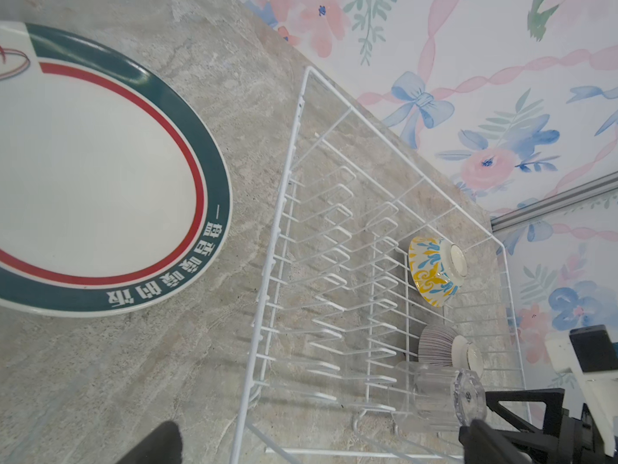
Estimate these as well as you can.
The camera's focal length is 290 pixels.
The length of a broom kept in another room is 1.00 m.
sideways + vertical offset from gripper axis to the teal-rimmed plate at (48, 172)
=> 7.5in to the left and 2.1in up in the end effector's frame.
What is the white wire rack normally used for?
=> It is normally used for holding dishes while they drain and dry.
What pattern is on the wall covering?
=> It has flowers, leaves, ribbons and bows in soft pinks, blues and greens.
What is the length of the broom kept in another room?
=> 1.00 m
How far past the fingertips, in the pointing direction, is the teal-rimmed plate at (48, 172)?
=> Approx. 6.0in.
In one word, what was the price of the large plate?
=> Unknown
